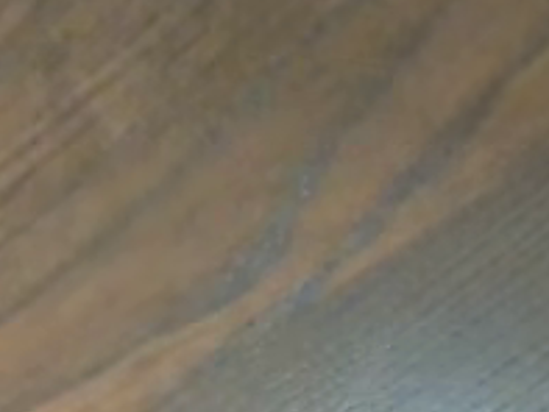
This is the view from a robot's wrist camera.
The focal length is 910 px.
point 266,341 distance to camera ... 10.3 in
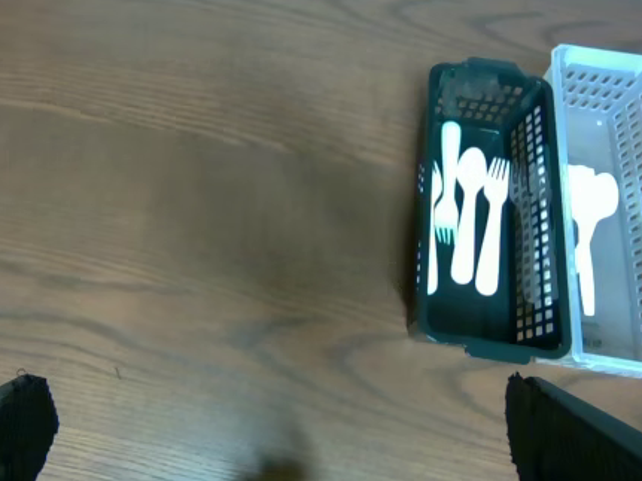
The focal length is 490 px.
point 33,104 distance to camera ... 21.4 in
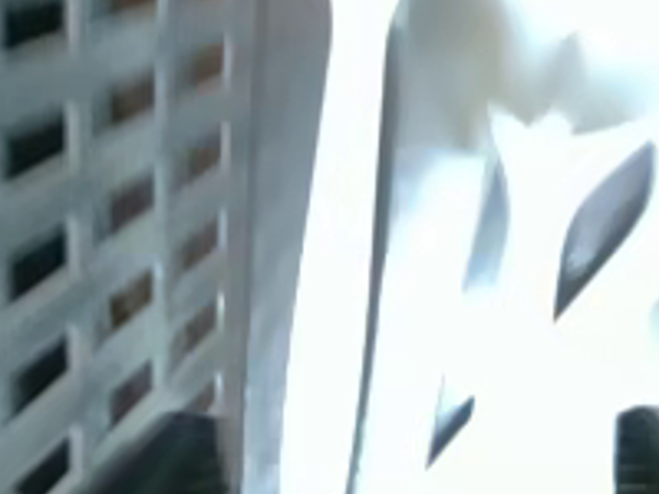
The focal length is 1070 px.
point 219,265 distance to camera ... 6.4 in
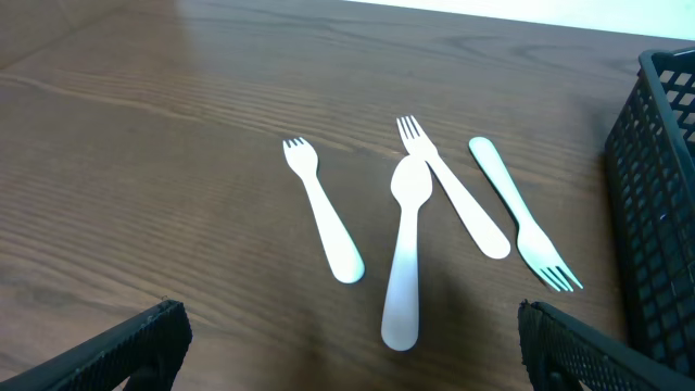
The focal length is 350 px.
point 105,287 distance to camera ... 9.2 in
